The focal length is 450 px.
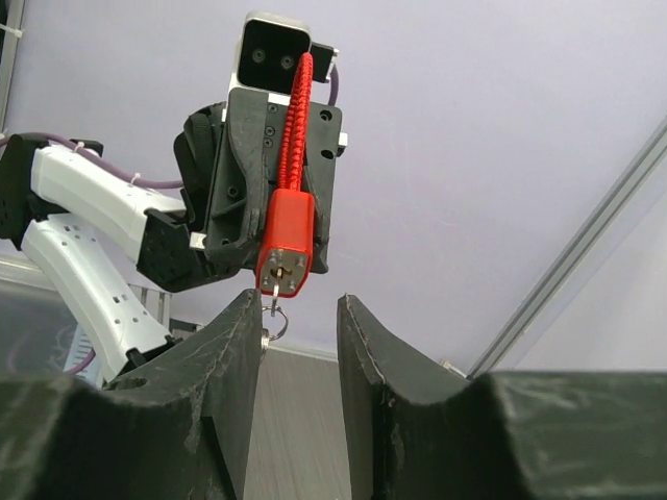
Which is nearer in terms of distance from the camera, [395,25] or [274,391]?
[395,25]

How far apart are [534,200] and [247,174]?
786 mm

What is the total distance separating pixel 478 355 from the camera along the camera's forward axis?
3.487 feet

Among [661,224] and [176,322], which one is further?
[661,224]

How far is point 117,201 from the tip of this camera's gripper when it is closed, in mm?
314

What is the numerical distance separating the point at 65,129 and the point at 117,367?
358mm

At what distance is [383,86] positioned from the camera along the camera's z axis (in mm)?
684

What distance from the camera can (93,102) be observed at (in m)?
0.581

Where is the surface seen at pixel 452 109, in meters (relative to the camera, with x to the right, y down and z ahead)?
(0.190, -0.225, 0.734)

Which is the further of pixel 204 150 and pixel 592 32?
pixel 592 32

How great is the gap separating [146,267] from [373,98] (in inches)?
17.93

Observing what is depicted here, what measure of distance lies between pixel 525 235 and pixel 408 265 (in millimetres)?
247

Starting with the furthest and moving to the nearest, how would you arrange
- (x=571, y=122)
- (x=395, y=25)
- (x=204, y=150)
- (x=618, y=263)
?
1. (x=618, y=263)
2. (x=571, y=122)
3. (x=395, y=25)
4. (x=204, y=150)

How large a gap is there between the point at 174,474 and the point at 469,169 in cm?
80.2

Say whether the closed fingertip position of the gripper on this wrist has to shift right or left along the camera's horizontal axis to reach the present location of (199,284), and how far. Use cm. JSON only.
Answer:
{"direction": "left", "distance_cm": 10.0}

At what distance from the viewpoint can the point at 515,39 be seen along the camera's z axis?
703 millimetres

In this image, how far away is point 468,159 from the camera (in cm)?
78.8

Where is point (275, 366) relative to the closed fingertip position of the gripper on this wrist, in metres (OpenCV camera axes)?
(-0.085, 0.175, 0.592)

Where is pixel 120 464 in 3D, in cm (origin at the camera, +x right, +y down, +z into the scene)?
(-2.1, 2.1, 4.3)

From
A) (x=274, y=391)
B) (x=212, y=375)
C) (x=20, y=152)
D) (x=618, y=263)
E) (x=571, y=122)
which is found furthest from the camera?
(x=618, y=263)

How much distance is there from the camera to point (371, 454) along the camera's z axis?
0.071 meters

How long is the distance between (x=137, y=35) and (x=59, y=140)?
0.192 meters

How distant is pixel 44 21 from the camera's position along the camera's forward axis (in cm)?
52.1

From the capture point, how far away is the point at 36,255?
46.5cm

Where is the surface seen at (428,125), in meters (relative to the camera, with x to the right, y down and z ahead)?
(0.152, -0.201, 0.737)

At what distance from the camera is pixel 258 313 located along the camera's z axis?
136mm

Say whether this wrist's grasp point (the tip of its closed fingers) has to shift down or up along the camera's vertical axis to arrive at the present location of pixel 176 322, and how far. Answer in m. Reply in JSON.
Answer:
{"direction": "down", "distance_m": 0.104}
